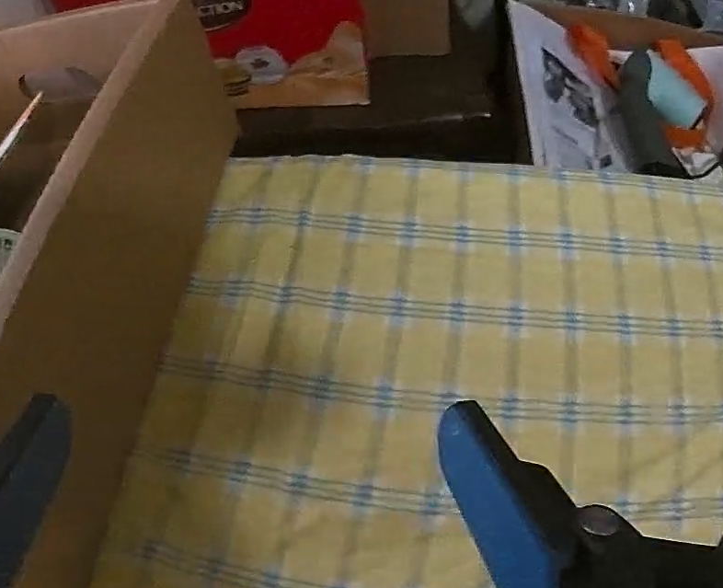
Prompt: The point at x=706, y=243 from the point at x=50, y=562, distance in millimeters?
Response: 361

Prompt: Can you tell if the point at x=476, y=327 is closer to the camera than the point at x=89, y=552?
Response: No.

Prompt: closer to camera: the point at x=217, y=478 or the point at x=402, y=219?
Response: point at x=217, y=478

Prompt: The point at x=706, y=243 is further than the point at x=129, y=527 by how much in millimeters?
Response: 55

